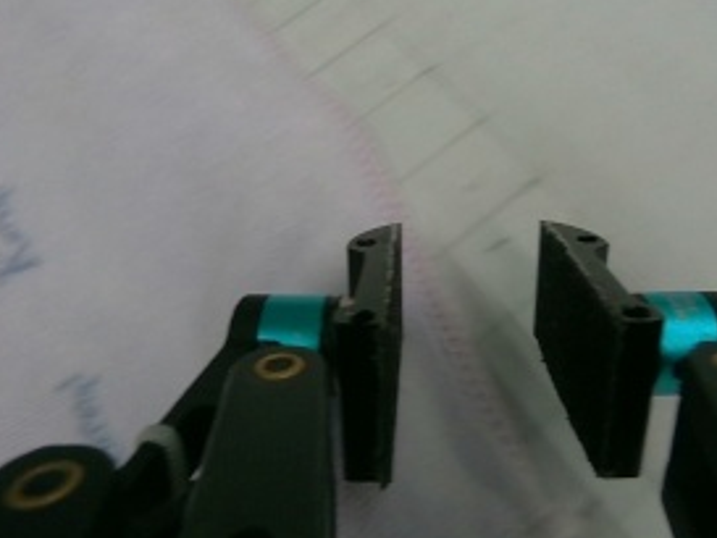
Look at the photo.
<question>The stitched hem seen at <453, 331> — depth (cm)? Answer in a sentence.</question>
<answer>I'd estimate 11.3 cm.</answer>
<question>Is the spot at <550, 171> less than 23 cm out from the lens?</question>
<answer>yes</answer>
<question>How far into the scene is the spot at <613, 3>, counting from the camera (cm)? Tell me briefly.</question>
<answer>Estimated at 12.8 cm.</answer>
